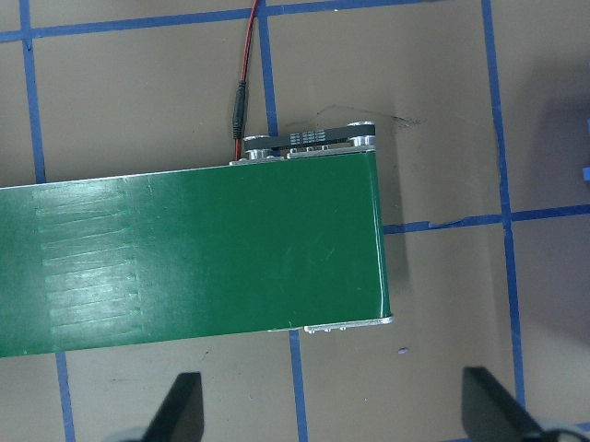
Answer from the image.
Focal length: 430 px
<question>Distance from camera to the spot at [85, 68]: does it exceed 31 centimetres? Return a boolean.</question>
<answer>True</answer>
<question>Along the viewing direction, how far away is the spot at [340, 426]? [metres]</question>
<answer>0.456 metres.</answer>
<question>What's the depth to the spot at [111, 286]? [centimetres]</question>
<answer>37.4 centimetres.</answer>
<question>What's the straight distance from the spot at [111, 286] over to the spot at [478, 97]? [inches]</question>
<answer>16.2 inches.</answer>
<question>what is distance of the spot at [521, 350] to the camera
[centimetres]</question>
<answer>46.2 centimetres.</answer>
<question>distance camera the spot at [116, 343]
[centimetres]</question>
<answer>37.2 centimetres.</answer>
